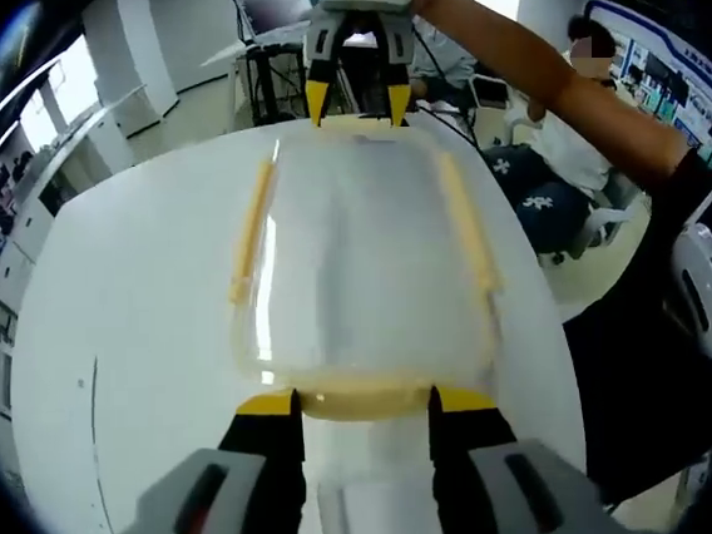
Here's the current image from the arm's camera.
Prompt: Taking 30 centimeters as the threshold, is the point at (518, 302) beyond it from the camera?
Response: no

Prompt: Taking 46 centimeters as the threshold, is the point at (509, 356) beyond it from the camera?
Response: no

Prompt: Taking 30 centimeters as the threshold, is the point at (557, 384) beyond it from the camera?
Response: no

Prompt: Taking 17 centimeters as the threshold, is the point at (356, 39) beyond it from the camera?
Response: yes

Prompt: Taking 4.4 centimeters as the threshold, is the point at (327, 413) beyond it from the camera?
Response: yes

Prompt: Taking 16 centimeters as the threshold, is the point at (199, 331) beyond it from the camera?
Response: yes

